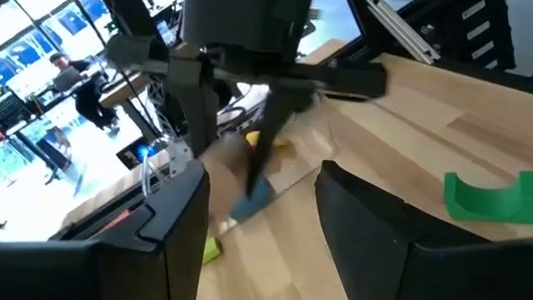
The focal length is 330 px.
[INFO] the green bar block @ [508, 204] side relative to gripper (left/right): Right.
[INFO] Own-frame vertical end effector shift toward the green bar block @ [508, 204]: Down.
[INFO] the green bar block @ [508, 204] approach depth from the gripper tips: 12 cm.
